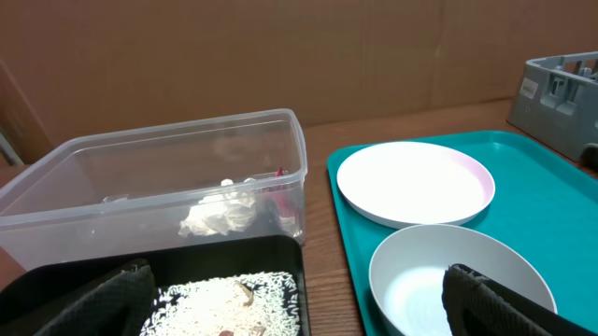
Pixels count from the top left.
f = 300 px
Question: What's the left-right separation from the fingertips to the plate @ (410,182)?
Answer: That's 146 mm right.

Question: Is the bowl @ (421,271) less than 150 mm from where the fingers end? Yes or no?
Answer: no

